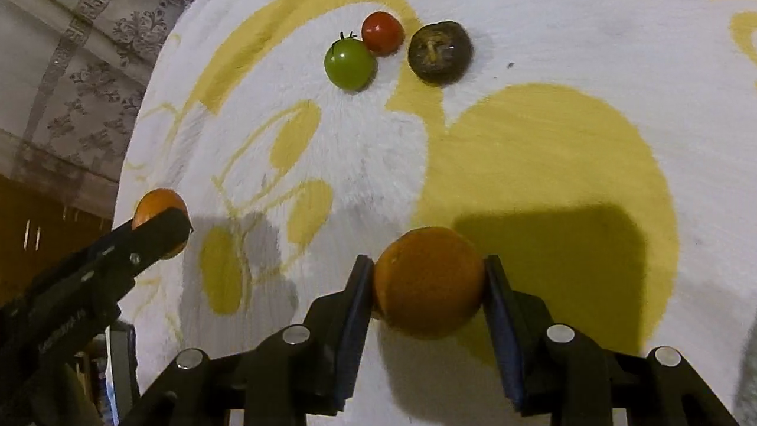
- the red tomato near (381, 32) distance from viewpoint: 22.3 centimeters.
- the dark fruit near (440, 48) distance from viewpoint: 19.9 centimeters.
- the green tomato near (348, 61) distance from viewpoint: 22.1 centimeters.
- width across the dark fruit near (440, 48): 3.8 centimeters.
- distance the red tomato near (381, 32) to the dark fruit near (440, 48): 4.9 centimeters.
